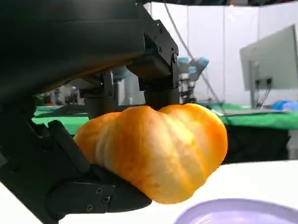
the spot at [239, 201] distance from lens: 29.4 centimeters.
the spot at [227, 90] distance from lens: 216.4 centimeters.
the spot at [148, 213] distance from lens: 32.0 centimeters.
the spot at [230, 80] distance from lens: 216.0 centimeters.
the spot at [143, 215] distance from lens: 31.3 centimeters.
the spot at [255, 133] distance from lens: 82.8 centimeters.
